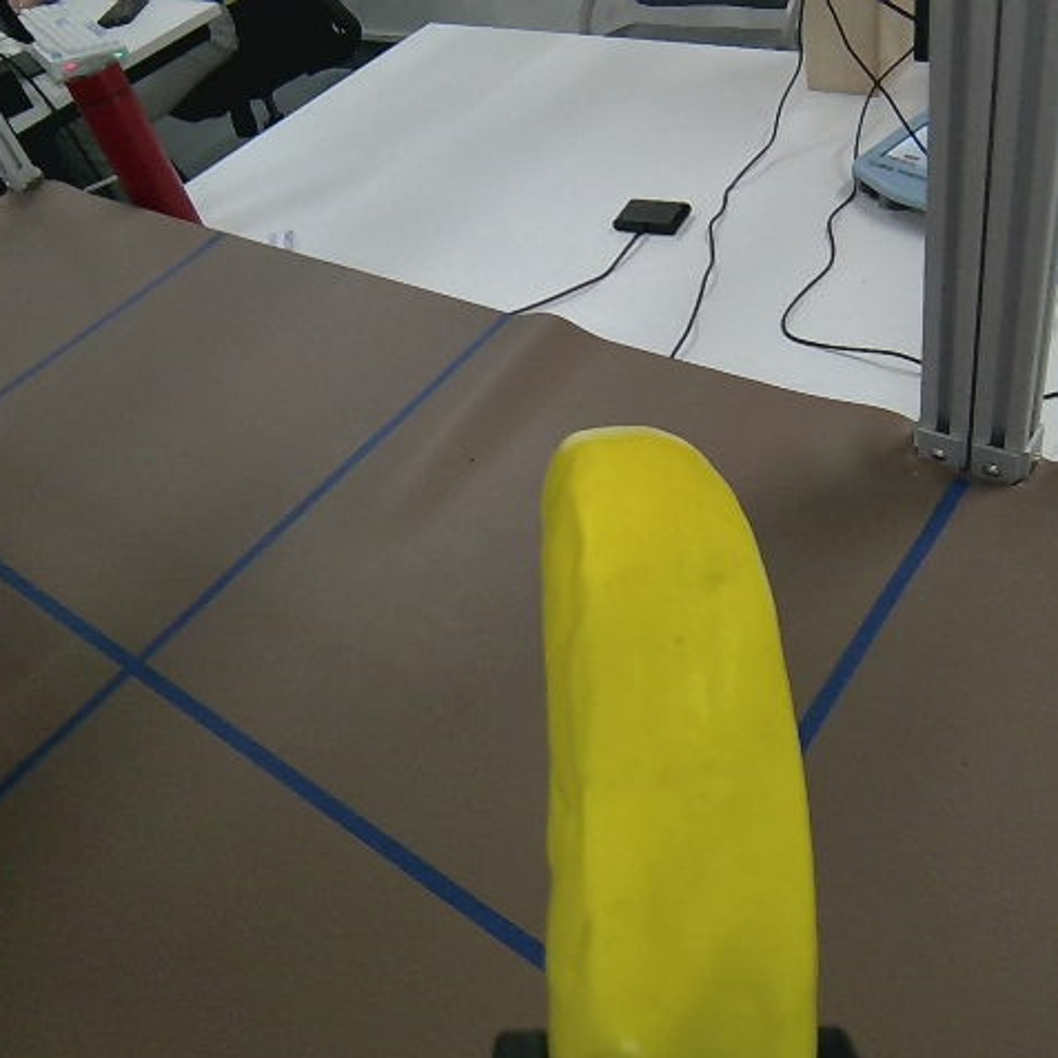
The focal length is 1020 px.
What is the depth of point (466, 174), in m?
1.279
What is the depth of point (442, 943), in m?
0.492
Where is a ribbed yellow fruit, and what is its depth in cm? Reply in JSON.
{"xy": [682, 926], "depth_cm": 11.9}
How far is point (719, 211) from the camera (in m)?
1.090
